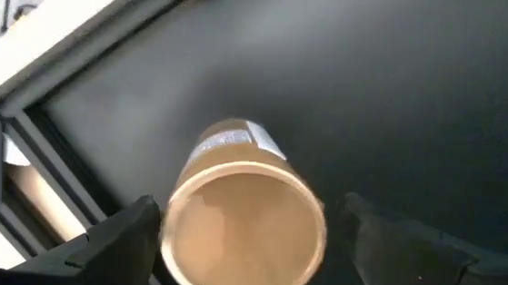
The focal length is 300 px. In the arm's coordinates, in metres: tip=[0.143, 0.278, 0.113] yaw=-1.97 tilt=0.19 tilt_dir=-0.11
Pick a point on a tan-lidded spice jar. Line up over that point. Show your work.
Tan-lidded spice jar: at (243, 229)
Going straight down, the gripper lands at: (249, 210)
Gap right in the image ≈ -0.002 m
Gap up in the image ≈ -0.008 m
Image right, in the arm's axes = (cos(yaw), sin(yaw)) = (cos(-1.97), sin(-1.97)) = (-0.389, -0.921)
Image up, in the arm's axes = (-sin(yaw), cos(yaw)) = (0.921, -0.389)
Move = gap right × image right + gap up × image up = -0.002 × (-0.389, -0.921) + (-0.008) × (0.921, -0.389) = (-0.007, 0.005) m
Target = tip + move = (0.143, 0.278) + (-0.007, 0.005) = (0.136, 0.283) m
Length of the move = √((-0.007)² + 0.005²) = 0.009 m
Lined up before moving (within 0.02 m)? 0.009 < 0.02, so yes
